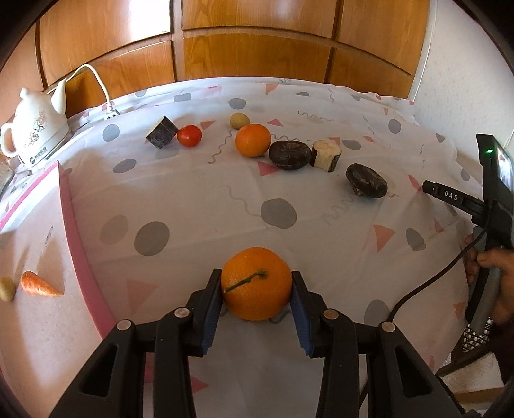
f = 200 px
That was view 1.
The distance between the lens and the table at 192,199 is 16.3cm.
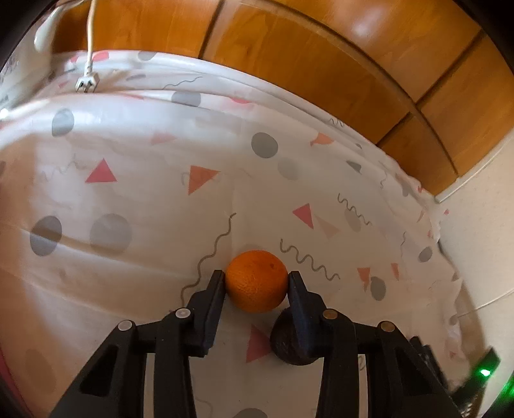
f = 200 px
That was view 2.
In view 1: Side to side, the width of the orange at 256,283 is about 3.7cm.
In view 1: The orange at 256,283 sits 9.4cm from the camera.
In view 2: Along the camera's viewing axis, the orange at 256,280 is 10.3cm out.
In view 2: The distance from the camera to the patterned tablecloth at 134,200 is 12.1cm.
